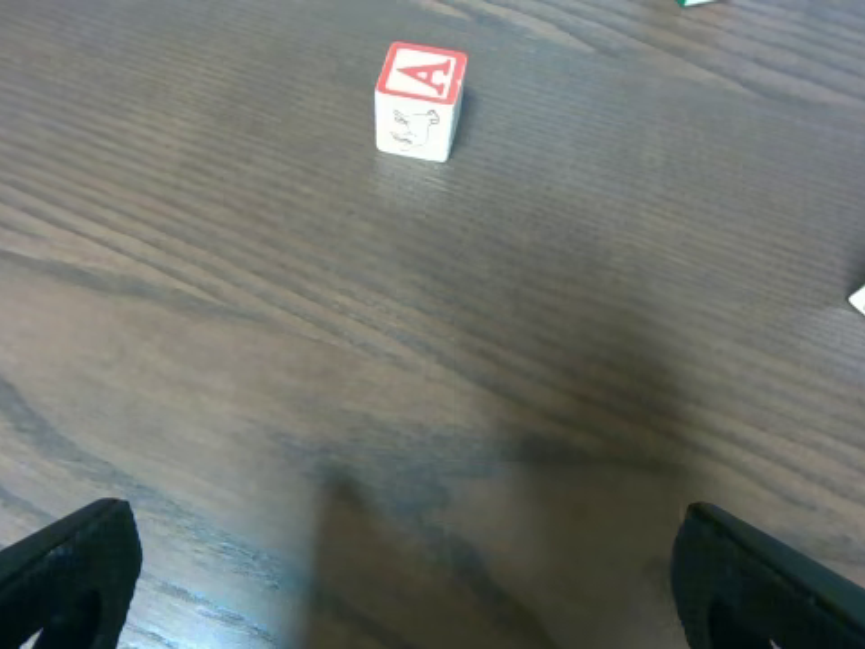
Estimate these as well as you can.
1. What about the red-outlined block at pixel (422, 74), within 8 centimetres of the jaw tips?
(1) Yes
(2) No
(2)
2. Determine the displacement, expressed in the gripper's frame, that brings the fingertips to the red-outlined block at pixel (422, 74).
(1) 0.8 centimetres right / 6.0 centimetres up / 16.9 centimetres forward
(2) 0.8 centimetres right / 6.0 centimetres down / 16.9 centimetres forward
(1)
